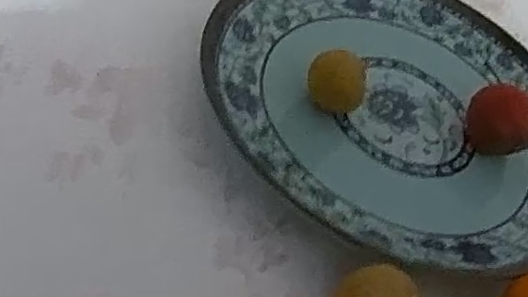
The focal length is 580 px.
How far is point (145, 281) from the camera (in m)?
0.170
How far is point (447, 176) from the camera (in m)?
0.224
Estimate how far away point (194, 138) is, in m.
0.204
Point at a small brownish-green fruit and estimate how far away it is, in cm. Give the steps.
Position in the image: (335, 75)
Endpoints: (336, 49), (336, 114)
Span in pixels = 114 - 49 = 65 px
Physical span ~ 2.5 cm
Distance from the camera = focal length * physical span / span in pixels = 580 * 2.5 / 65 = 22.3 cm
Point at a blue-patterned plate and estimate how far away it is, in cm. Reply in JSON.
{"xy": [388, 173], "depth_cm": 21.5}
